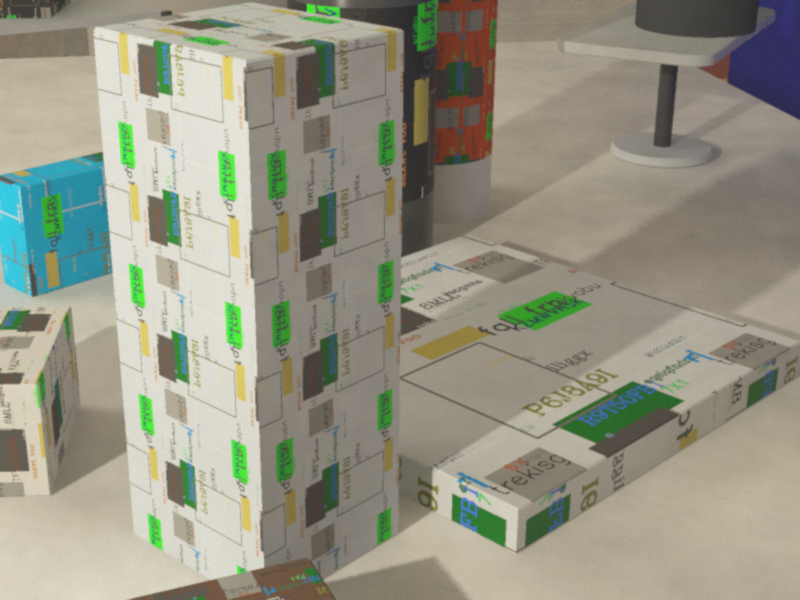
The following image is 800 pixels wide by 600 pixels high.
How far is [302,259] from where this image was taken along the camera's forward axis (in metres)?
0.42

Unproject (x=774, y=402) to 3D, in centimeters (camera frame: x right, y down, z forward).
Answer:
(17.9, 4.9, 61.4)

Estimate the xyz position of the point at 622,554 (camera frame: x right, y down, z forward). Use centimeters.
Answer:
(8.5, 9.8, 49.4)

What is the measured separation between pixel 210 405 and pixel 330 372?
4.3 centimetres

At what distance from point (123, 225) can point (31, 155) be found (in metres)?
0.58

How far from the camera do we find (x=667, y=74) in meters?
0.97

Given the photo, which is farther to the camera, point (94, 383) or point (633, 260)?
point (633, 260)

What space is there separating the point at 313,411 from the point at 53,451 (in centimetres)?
14.8

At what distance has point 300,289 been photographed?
0.42 metres

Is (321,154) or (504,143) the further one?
(504,143)

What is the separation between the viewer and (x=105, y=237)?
0.75 meters

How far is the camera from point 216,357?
43.3 cm

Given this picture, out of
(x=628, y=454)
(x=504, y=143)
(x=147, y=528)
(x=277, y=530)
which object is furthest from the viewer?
(x=504, y=143)

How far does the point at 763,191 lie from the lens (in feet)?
3.02

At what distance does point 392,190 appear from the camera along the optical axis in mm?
447

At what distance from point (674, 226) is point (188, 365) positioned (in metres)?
0.48

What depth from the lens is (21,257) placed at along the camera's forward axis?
28.31 inches

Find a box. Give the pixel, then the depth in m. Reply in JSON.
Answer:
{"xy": [555, 385], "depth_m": 0.583}
